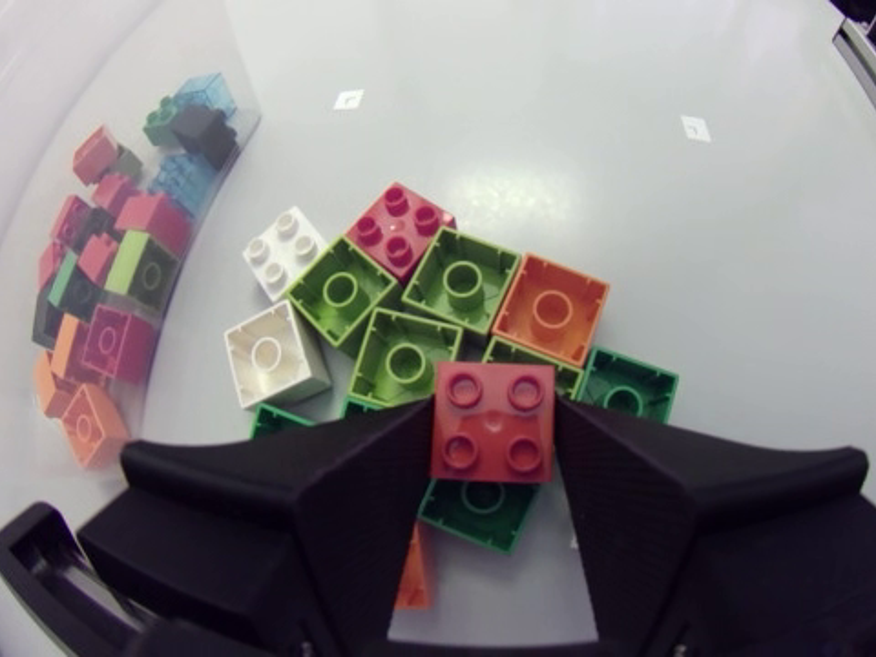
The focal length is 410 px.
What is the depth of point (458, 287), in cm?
14.8
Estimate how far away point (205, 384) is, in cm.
14.9
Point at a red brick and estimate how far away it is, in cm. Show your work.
Position in the image: (495, 420)
Edges: (491, 483), (496, 364)
Span in the image = √((496 − 491)² + (483 − 364)²) = 119 px
Real span ≈ 3.2 cm
Distance = focal length × real span / span in the image = 410 × 3.2 / 119 = 11.0 cm
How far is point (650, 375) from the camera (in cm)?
12.9
